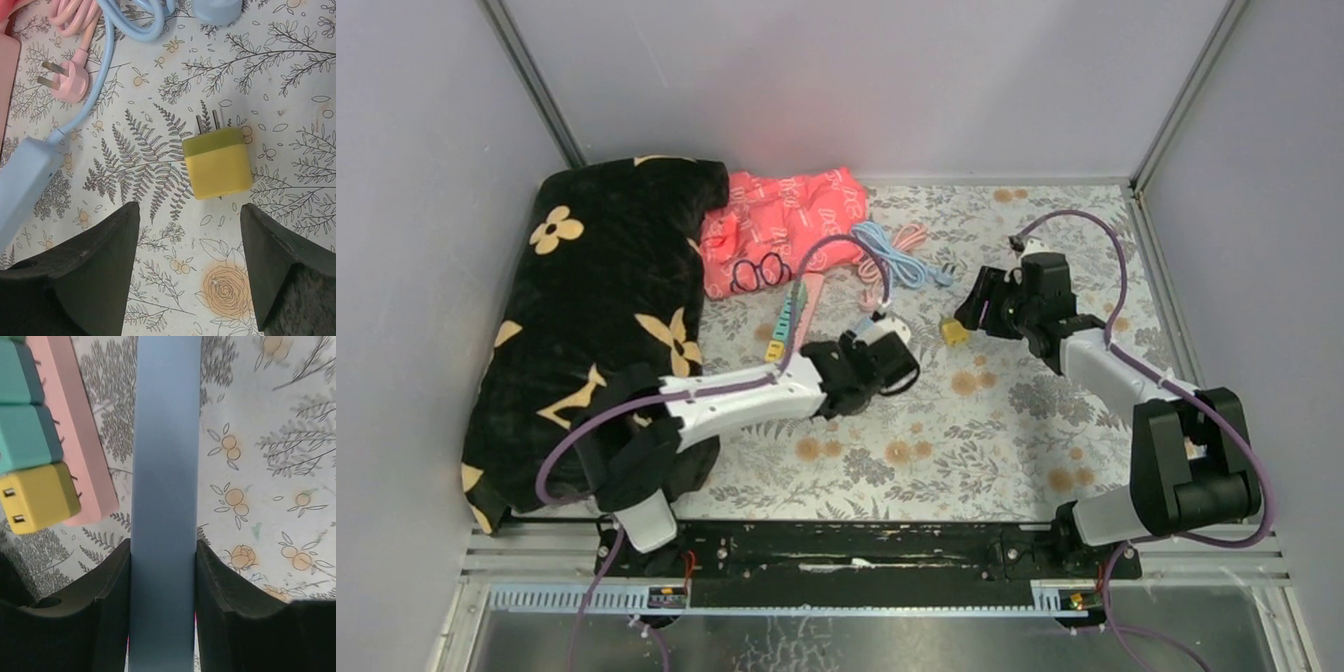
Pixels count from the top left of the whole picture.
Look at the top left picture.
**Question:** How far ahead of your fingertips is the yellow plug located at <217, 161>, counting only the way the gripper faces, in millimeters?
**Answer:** approx. 55 millimeters

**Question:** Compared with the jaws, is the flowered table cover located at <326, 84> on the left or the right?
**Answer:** right

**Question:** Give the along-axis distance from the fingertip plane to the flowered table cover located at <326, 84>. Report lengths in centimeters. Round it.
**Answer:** approx. 9 centimeters

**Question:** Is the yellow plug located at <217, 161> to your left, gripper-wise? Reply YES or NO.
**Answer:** NO

